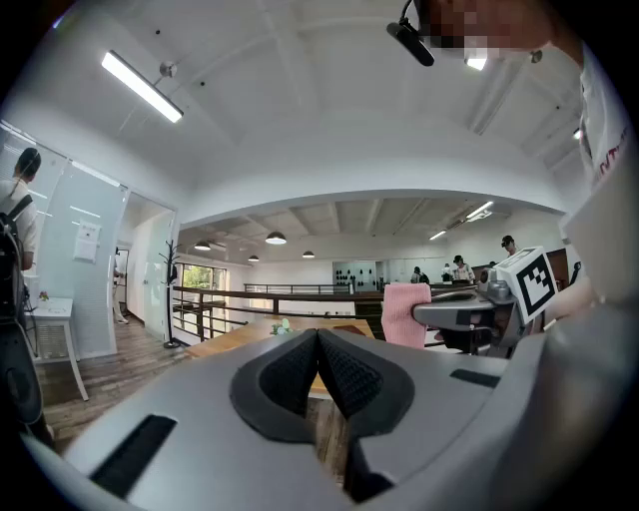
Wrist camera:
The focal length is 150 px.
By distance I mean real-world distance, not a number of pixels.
Please determine how far apart point (424, 176) and point (405, 143) are.
Answer: Measured point to point, point (424, 176) and point (405, 143) are 61cm apart.
Are the camera and point (335, 266) more than 300cm apart? Yes or no?
Answer: yes
How far is point (405, 143) from where the picture was taken?
Answer: Seen from the camera, point (405, 143) lies at a depth of 161cm.
How far away does point (344, 137) sit from the point where this was shot?
Answer: Relative to the camera, point (344, 137) sits at a depth of 179cm.
If I drew a straight line from point (335, 266) to point (344, 137), how long would it be?
Answer: Point (344, 137) lies at a distance from point (335, 266) of about 527cm.
Camera-to-point (424, 176) range?
Answer: The picture puts point (424, 176) at a depth of 148cm.
Compute the depth of point (355, 156) in camera coordinates.
Answer: Point (355, 156) sits 171cm from the camera.
